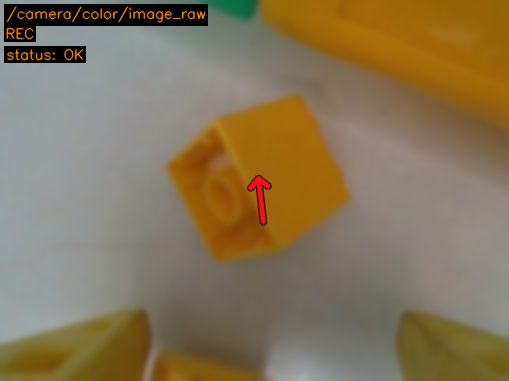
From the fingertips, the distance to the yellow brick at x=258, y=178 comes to 4 cm.
